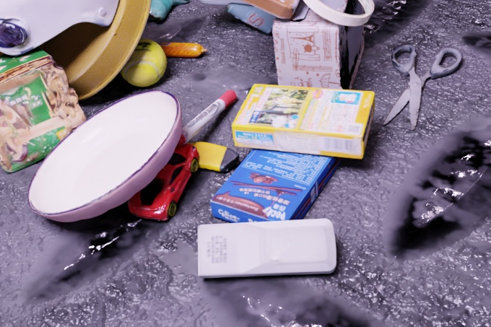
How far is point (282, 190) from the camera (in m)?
0.682
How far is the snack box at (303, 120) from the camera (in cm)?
71.9
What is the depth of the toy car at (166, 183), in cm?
70.9
